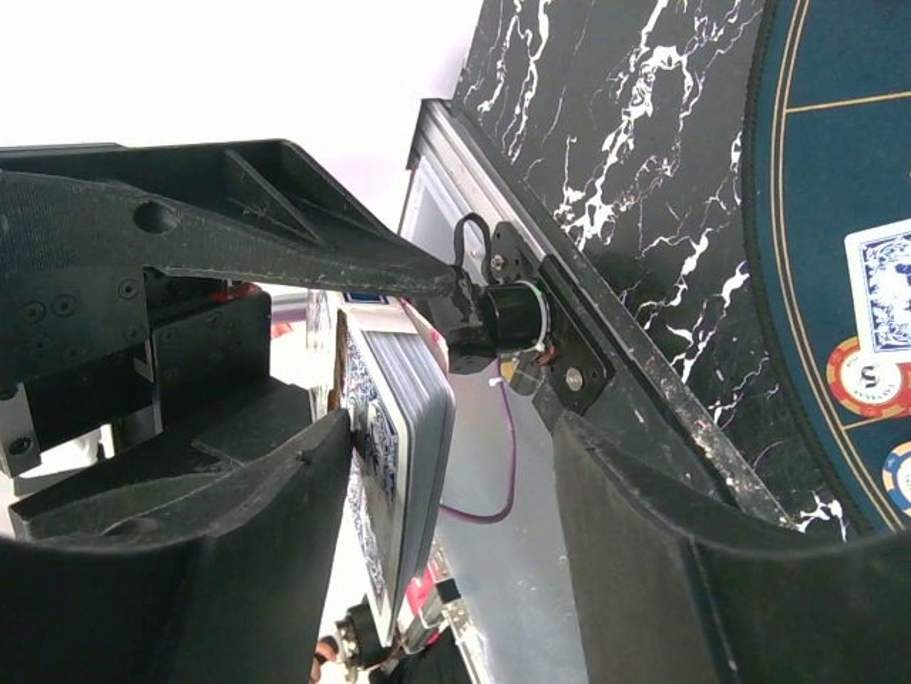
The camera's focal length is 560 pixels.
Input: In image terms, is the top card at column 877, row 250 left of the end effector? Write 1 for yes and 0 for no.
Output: 0
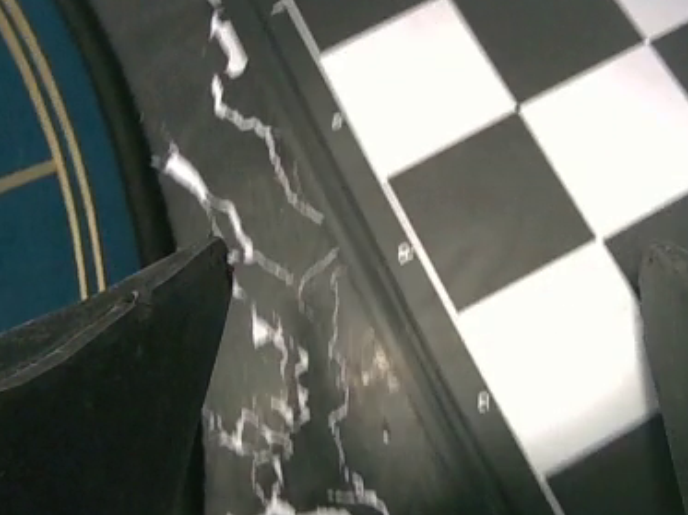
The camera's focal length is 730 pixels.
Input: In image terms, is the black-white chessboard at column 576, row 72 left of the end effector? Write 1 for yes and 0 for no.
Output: 0
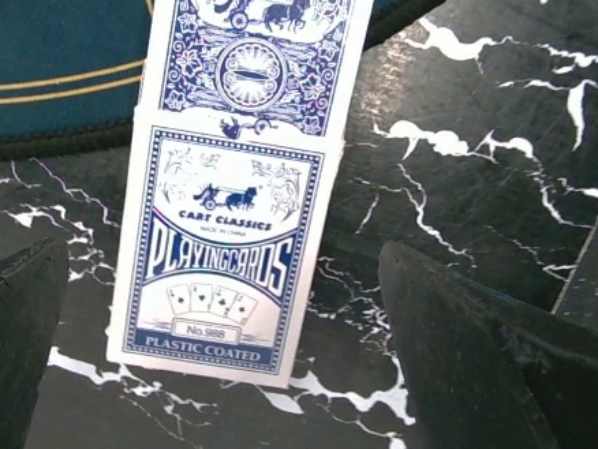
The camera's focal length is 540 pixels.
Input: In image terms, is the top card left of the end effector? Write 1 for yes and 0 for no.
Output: 0
